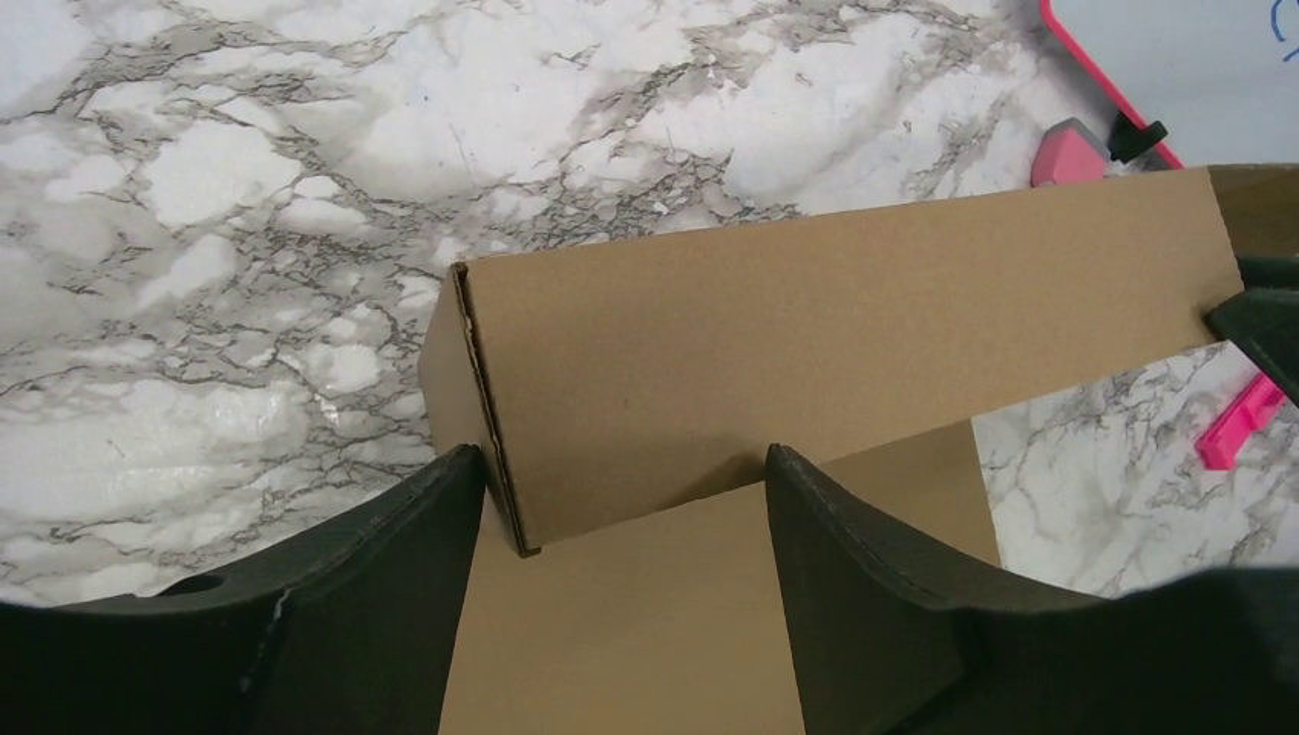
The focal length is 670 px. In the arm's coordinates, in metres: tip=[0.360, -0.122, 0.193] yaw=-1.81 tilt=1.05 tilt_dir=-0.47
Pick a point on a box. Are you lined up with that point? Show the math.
Box: at (832, 333)
Going straight down, the gripper lands at: (623, 459)
Error right in the picture ≈ 0.052 m
Error up in the picture ≈ 0.030 m
Picture right, in the arm's axes = (cos(yaw), sin(yaw)) = (cos(-1.81), sin(-1.81)) = (-0.237, -0.972)
Picture up, in the arm's axes = (-sin(yaw), cos(yaw)) = (0.972, -0.237)
Move = error right × picture right + error up × picture up = 0.052 × (-0.237, -0.972) + 0.030 × (0.972, -0.237) = (0.017, -0.058) m
New position = tip + move = (0.360, -0.122) + (0.017, -0.058) = (0.377, -0.180) m
Distance to move = √(0.017² + (-0.058)²) = 0.060 m
Lined up (within 0.02 m)? 0.060 ≥ 0.02, so no
